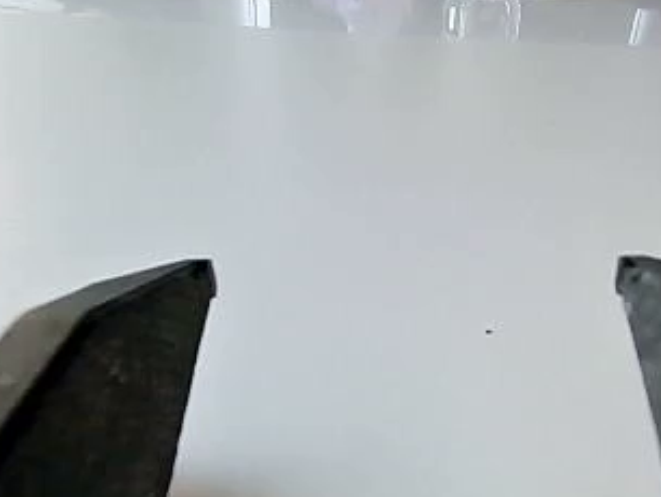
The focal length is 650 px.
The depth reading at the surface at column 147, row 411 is 9 cm.
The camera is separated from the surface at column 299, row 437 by 16 cm.
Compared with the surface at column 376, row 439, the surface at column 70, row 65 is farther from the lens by 24 cm.
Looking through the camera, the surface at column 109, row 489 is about 8 cm away.
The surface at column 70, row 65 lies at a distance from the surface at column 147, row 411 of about 35 cm.
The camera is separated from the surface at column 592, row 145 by 31 cm.
